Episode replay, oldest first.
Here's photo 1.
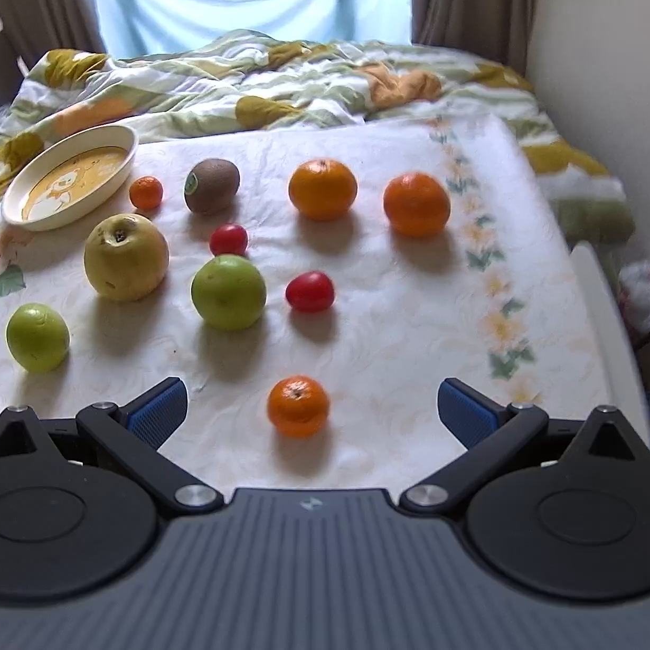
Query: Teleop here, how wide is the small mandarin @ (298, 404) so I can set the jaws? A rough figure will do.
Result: 3 centimetres.
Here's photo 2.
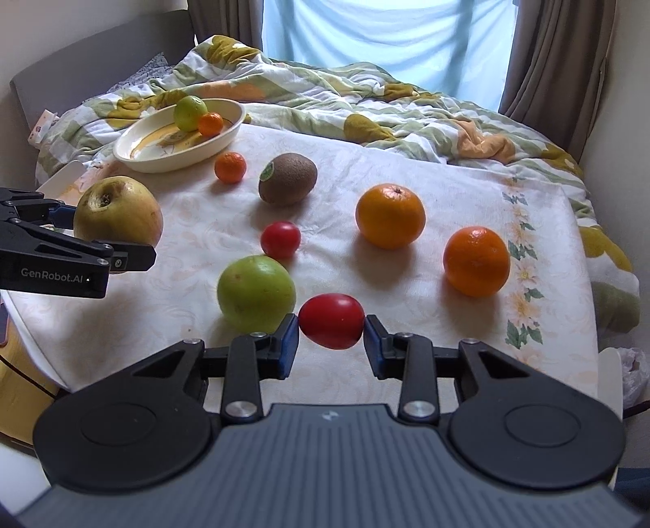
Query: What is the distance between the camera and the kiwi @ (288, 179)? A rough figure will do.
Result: 26 centimetres.
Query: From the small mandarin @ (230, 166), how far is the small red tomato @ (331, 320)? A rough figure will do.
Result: 23 centimetres.
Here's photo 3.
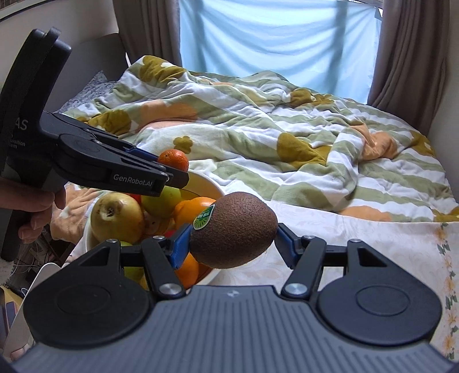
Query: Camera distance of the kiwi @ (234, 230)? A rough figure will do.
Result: 11 centimetres.
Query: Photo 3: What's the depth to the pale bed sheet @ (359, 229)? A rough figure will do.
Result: 26 centimetres.
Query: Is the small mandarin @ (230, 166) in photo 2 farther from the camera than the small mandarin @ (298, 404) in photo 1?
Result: Yes.
